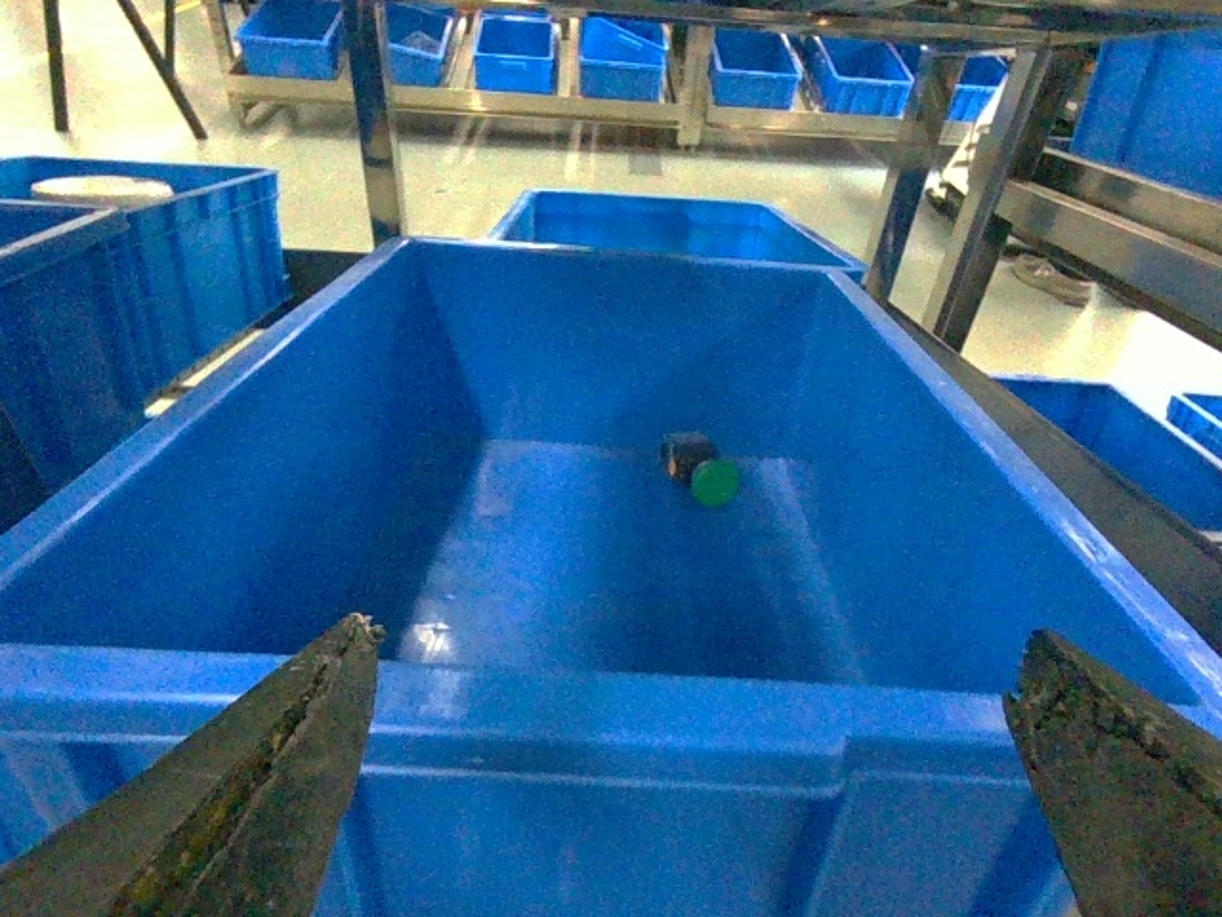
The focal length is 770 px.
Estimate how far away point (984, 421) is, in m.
0.35
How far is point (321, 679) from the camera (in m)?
0.09
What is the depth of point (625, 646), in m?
0.47
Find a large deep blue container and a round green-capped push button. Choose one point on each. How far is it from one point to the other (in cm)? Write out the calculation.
Large deep blue container: at (1148, 449), depth ≈ 116.9 cm
Round green-capped push button: at (715, 478), depth ≈ 59.8 cm
Offset across the image ≈ 72.7 cm
Depth offset = 116.9 − 59.8 = 57.1 cm
Distance = √(offset across the image² + depth offset²) = √(72.7² + 57.1²) = 92.4 cm
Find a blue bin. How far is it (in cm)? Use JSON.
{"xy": [736, 230], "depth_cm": 99.9}
